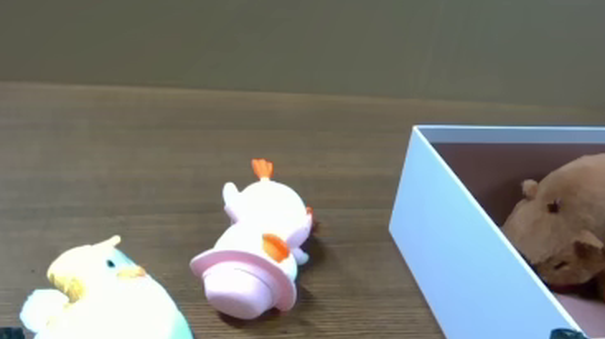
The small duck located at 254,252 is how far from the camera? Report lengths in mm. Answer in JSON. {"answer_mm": 298}
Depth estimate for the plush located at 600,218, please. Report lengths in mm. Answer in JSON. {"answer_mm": 331}
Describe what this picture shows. Two pale toys, one like a yellow-headed bird and one lying with a pink hat, sit on a brown wood-grain surface beside an open white box holding a brown toy animal.
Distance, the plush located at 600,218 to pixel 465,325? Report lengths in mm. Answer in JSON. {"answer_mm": 111}
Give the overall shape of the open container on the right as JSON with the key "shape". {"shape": "rectangular box"}
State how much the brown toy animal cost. I can't tell its price from the photo.
